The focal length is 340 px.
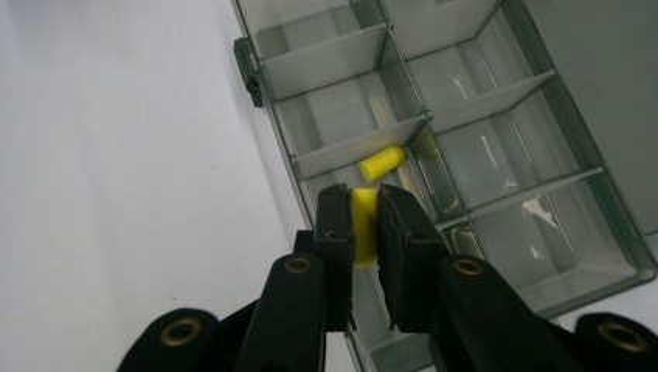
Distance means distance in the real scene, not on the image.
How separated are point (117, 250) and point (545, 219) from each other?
0.765 ft

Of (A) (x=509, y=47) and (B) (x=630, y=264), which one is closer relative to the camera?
(B) (x=630, y=264)

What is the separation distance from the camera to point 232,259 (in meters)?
0.18

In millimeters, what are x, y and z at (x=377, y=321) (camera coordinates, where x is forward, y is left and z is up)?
(174, -26, -70)

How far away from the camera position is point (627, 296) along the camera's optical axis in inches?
6.96

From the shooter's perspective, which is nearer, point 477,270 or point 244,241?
point 477,270

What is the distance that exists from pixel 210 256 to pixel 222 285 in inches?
0.67

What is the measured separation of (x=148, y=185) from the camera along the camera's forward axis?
7.39 inches

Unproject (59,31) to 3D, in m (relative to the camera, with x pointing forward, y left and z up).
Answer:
(0.203, 0.163, 0.094)

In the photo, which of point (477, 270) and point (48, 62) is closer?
point (477, 270)

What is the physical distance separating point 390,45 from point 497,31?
0.09m

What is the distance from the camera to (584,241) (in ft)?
0.59

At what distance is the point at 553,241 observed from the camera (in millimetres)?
181

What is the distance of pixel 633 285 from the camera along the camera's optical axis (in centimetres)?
14.1

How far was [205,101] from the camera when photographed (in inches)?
7.71

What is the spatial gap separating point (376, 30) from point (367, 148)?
55 millimetres

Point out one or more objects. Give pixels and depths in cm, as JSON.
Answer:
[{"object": "small yellow plug", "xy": [363, 225], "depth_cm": 8.9}]

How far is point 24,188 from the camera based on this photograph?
0.19 m
